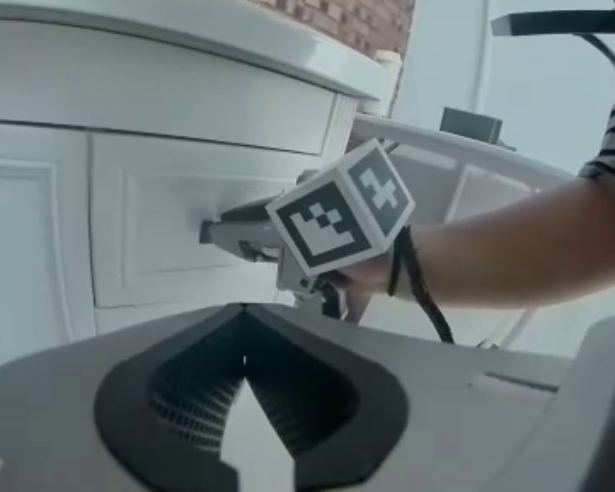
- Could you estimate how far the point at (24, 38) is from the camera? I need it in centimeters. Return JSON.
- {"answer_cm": 8.0}
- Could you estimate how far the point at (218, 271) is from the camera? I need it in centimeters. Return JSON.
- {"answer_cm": 36.1}
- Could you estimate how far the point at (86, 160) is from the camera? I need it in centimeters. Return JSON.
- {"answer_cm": 17.6}
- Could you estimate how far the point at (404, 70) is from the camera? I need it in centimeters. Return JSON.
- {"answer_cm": 109.5}
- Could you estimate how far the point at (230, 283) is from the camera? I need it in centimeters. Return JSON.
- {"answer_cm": 39.0}
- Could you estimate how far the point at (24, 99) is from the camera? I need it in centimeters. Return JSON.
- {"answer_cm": 10.9}
